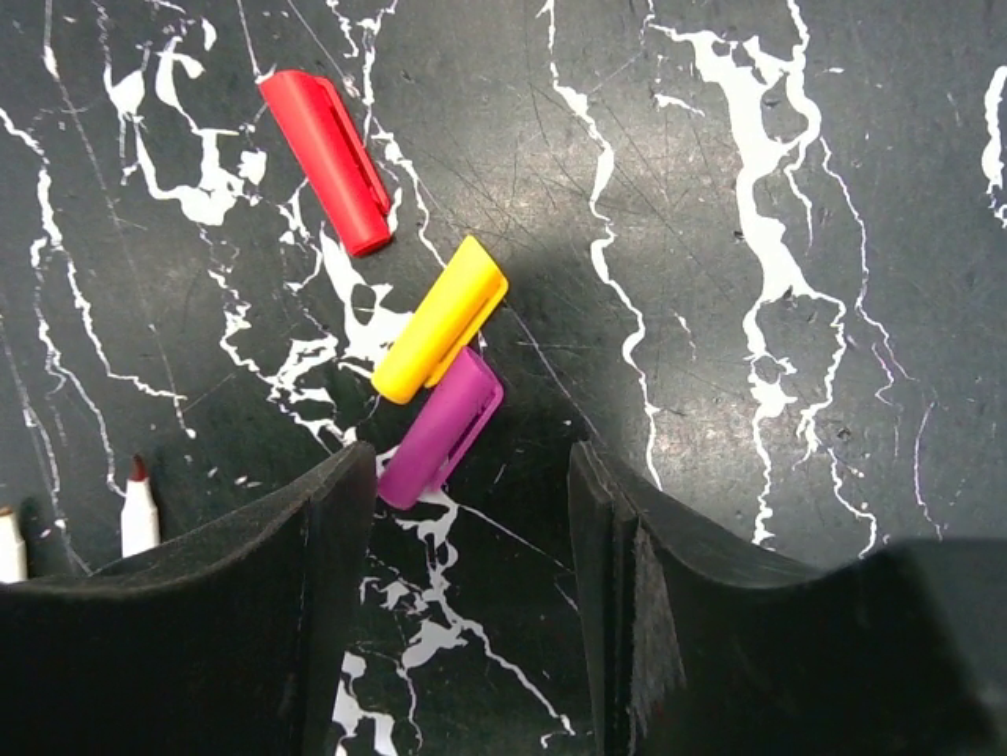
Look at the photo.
- Should a rope on the red cap @ (309, 111) be pulled rightwards to centre it in the frame?
- Yes.
- When swapping the red cap @ (309, 111) and the purple pen cap @ (466, 397), which object travels toward the left of the frame: the purple pen cap @ (466, 397) or the red cap @ (309, 111)?
- The purple pen cap.
- With image rows numbered from the top starting at zero, is the row number of the yellow cap @ (469, 287) larger than that of the red cap @ (309, 111)?
- Yes.
